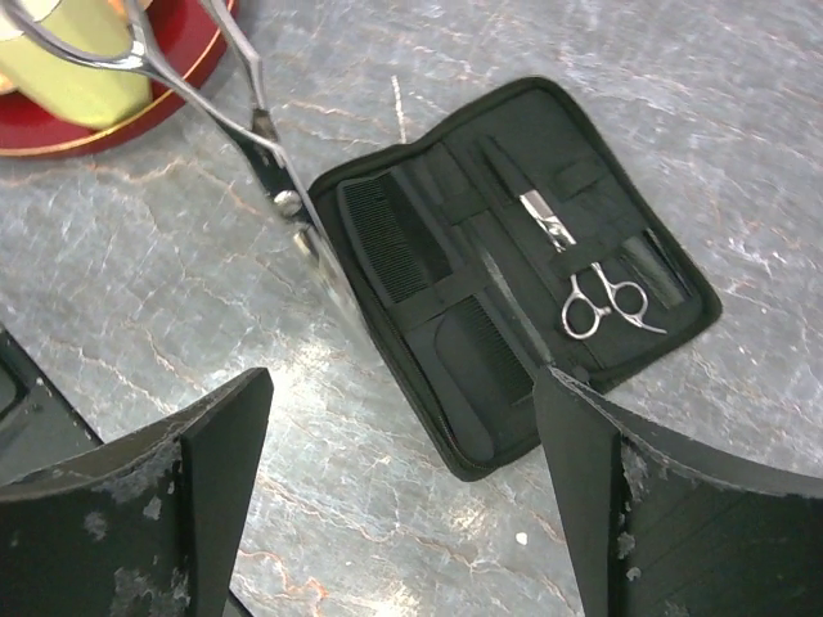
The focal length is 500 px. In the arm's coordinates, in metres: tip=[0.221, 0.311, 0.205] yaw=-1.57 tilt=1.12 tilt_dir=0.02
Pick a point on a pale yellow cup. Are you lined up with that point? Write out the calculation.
Pale yellow cup: at (90, 97)
Going straight down, the gripper lands at: (415, 411)
Offset right in the picture ≈ -0.213 m
Offset up in the picture ≈ 0.204 m
Picture right, in the arm's axes = (cos(yaw), sin(yaw)) = (cos(-1.57), sin(-1.57)) = (0.001, -1.000)
Picture up, in the arm's axes = (-sin(yaw), cos(yaw)) = (1.000, 0.001)
Move = offset right · picture right + offset up · picture up = -0.213 · (0.001, -1.000) + 0.204 · (1.000, 0.001) = (0.204, 0.213) m
New position = tip + move = (0.221, 0.311) + (0.204, 0.213) = (0.425, 0.524) m
Length of the move = √(0.204² + 0.213²) = 0.295 m
Lined up (within 0.02 m)? 0.295 ≥ 0.02, so no
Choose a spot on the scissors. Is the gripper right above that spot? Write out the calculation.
Scissors: at (259, 142)
Going straight down, the gripper lands at: (415, 411)
Offset right in the picture ≈ -0.038 m
Offset up in the picture ≈ 0.061 m
Picture right, in the arm's axes = (cos(yaw), sin(yaw)) = (cos(-1.57), sin(-1.57)) = (0.001, -1.000)
Picture up, in the arm's axes = (-sin(yaw), cos(yaw)) = (1.000, 0.001)
Move = offset right · picture right + offset up · picture up = -0.038 · (0.001, -1.000) + 0.061 · (1.000, 0.001) = (0.061, 0.038) m
New position = tip + move = (0.221, 0.311) + (0.061, 0.038) = (0.282, 0.349) m
Length of the move = √(0.061² + 0.038²) = 0.072 m
Lined up (within 0.02 m)? 0.072 ≥ 0.02, so no
